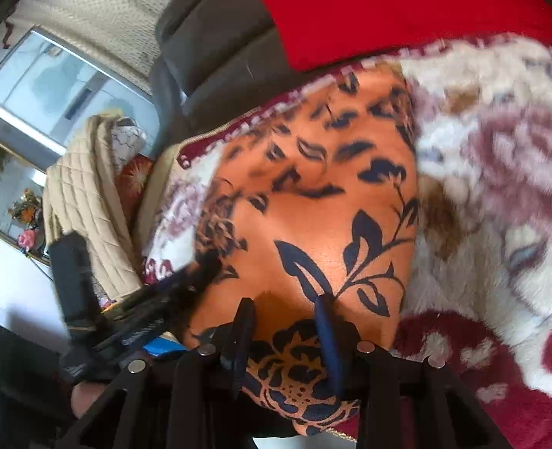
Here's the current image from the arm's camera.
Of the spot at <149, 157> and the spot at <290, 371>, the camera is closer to the spot at <290, 371>.
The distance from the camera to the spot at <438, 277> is twelve centimetres.
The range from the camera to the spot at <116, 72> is eighty centimetres.
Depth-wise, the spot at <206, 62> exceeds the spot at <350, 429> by forty-five centimetres.
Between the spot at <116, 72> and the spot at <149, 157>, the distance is sixty-two centimetres.
